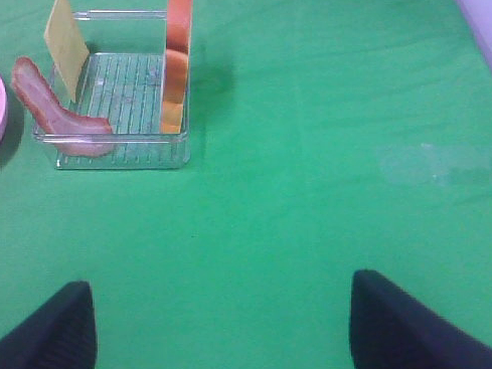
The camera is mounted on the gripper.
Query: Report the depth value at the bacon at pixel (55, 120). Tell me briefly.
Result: Roughly 17.6 inches.
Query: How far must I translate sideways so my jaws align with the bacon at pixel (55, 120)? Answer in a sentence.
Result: It comes to 5.3 inches left.
